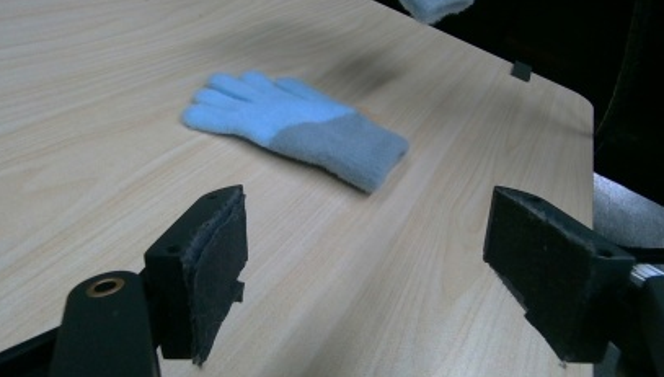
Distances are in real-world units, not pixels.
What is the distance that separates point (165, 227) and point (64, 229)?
0.127ft

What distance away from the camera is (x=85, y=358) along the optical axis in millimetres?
49

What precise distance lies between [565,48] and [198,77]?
1.18 meters

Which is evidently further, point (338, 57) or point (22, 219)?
point (338, 57)

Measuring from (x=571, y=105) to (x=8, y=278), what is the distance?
448 millimetres

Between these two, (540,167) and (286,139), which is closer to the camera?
(286,139)

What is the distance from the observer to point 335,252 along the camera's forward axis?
0.556ft

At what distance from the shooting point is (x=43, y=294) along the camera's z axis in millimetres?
129

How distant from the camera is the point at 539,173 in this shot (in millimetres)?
257

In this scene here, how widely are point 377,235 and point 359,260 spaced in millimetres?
19

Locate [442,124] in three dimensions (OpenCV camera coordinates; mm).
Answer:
(86, -50, 275)

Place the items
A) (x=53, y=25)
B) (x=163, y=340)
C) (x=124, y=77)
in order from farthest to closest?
(x=53, y=25), (x=124, y=77), (x=163, y=340)

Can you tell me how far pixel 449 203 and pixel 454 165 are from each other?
0.04 meters

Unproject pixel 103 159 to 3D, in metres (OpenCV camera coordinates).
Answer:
(-0.114, -0.015, 0.178)

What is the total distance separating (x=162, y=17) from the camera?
11.59 inches

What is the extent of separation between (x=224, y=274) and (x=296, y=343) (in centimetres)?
6.7

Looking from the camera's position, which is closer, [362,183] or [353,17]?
[362,183]

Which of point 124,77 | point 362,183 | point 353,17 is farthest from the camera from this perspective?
point 353,17

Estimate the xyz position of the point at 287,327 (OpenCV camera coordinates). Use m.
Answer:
(-0.017, 0.055, 0.140)

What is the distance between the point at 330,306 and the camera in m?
0.15

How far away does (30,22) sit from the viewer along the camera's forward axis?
0.25m

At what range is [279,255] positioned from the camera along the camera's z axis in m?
0.16

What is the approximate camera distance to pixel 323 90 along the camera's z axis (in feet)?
0.89
